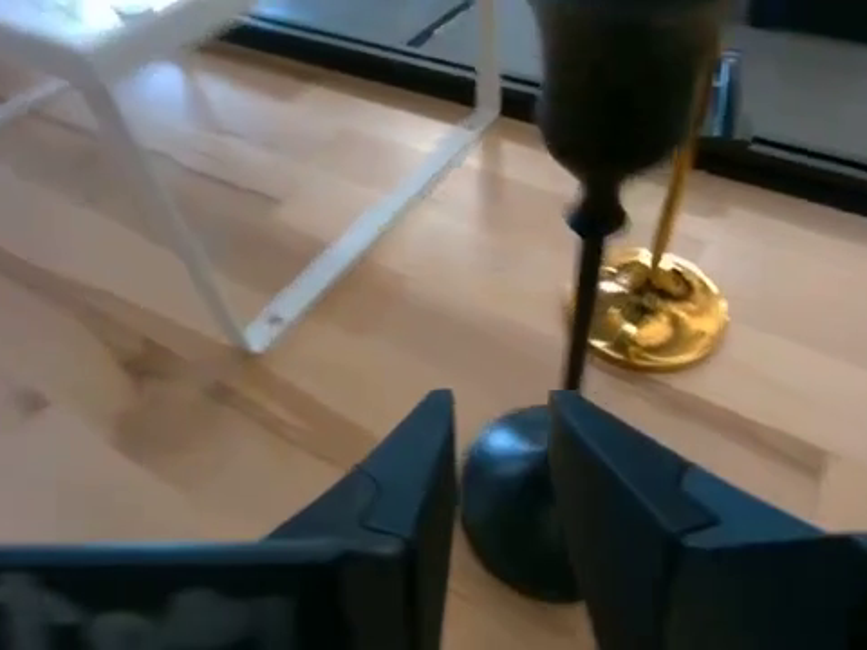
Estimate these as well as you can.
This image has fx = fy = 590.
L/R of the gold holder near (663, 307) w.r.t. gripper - right
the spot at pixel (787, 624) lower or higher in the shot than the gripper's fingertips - lower
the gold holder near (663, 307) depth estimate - 240 millimetres
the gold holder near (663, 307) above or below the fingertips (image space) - above
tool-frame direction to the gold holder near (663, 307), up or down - down
